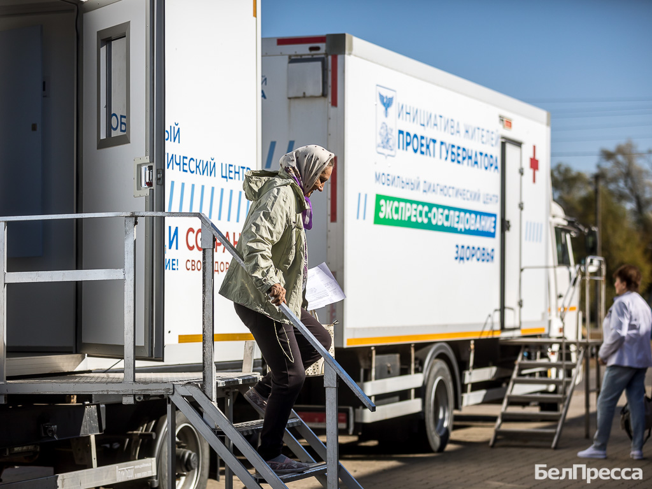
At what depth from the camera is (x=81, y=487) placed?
5.13 m

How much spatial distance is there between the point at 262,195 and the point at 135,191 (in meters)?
1.02

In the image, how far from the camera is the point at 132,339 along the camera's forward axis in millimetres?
4605

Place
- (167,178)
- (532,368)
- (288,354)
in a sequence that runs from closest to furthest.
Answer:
1. (288,354)
2. (167,178)
3. (532,368)

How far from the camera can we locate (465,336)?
941cm

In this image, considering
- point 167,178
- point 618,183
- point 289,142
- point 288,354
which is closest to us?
point 288,354

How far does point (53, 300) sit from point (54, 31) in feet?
5.66

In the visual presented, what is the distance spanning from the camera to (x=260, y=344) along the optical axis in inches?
181

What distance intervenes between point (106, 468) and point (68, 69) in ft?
8.25

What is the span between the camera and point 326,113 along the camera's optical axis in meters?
7.65

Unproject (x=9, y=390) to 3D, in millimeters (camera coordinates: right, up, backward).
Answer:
(-1681, -775, -4805)

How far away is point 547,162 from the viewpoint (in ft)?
37.9

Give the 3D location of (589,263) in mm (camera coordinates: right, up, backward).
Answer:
(3331, -246, -11453)

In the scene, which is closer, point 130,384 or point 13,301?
point 130,384

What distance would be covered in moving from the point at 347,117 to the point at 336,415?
3704mm

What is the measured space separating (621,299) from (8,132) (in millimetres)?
5384

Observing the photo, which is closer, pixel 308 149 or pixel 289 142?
pixel 308 149

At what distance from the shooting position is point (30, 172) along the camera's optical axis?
5848 millimetres

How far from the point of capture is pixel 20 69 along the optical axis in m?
5.90

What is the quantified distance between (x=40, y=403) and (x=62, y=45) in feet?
7.52

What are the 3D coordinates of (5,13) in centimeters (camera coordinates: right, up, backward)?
(-207, 149, -584)

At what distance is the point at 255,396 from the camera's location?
502 cm

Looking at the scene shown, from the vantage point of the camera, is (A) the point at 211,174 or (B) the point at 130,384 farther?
(A) the point at 211,174
